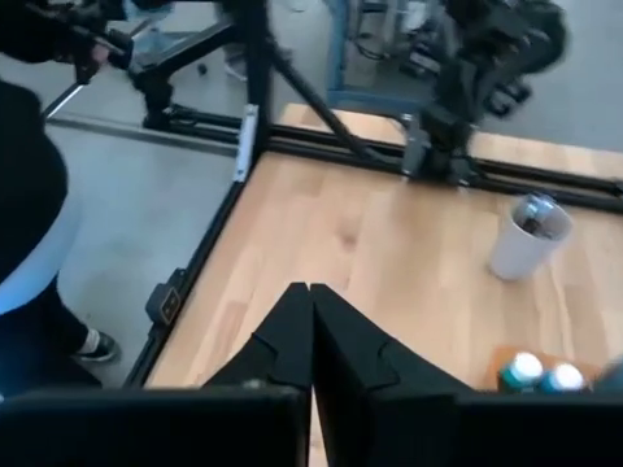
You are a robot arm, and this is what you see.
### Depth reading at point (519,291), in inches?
About 27.6 inches

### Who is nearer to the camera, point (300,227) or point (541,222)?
Point (541,222)

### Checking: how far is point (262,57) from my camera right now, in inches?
About 29.5 inches

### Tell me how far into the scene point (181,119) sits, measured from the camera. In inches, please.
About 37.2 inches

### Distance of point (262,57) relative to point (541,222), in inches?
About 21.0 inches

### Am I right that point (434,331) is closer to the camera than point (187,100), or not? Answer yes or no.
Yes

